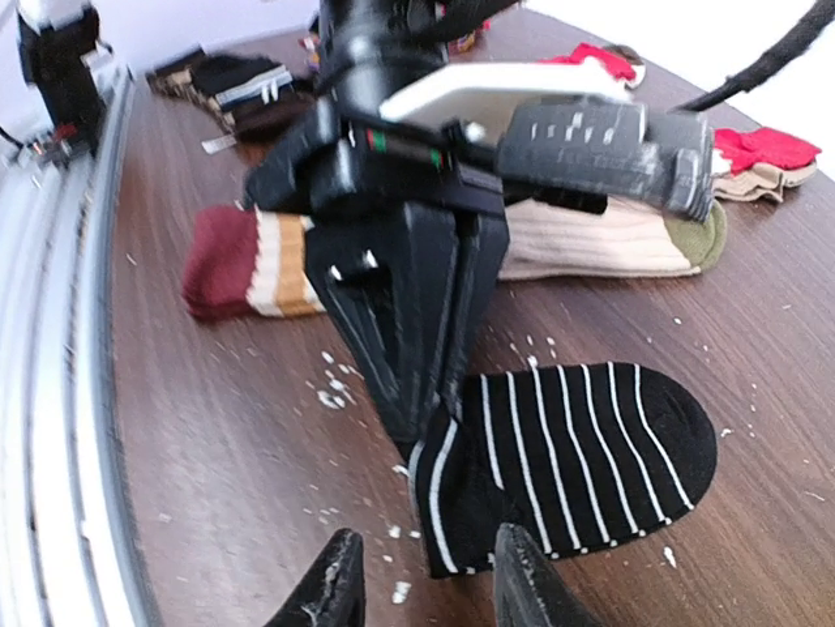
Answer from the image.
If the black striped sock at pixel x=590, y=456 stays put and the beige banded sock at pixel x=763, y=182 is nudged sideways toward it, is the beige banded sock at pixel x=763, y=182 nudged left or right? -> Left
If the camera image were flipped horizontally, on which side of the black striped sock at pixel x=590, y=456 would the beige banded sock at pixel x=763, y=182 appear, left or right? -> Left
